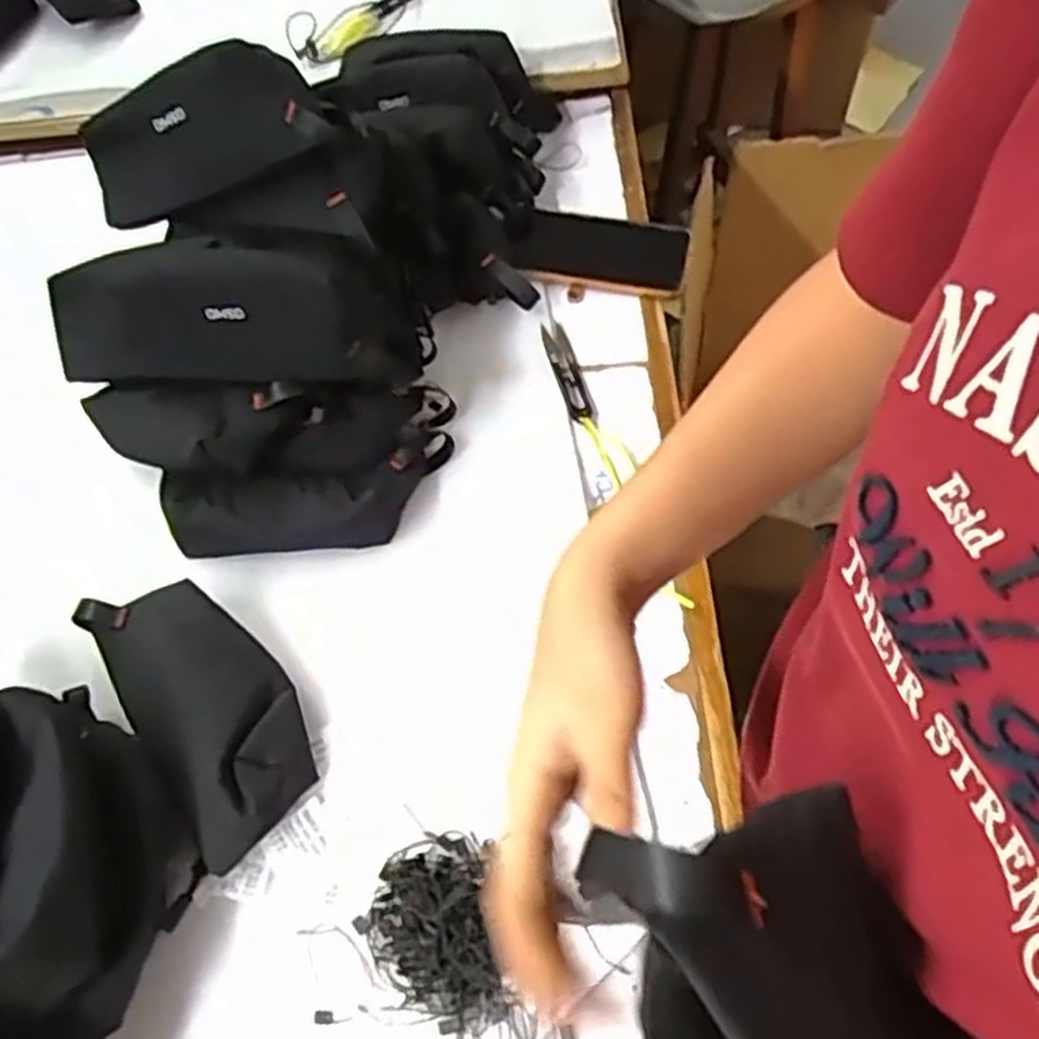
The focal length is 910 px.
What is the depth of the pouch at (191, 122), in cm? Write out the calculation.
Opposite edges: (103, 207), (320, 99)
Actual span ~ 16.4 cm
Span in the image = sqrt((320 - 103)**2 + (207 - 99)**2) = 242 px
Distance from the camera = focal length * actual span / span in the image = 910 * 16.4 / 242 = 61.7 cm
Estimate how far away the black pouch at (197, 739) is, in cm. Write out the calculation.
Opposite edges: (83, 599), (227, 873)
Actual span ~ 20.1 cm
Span in the image = sqrt((227 - 83)**2 + (873 - 599)**2) = 310 px
Distance from the camera = focal length * actual span / span in the image = 910 * 20.1 / 310 = 59.0 cm
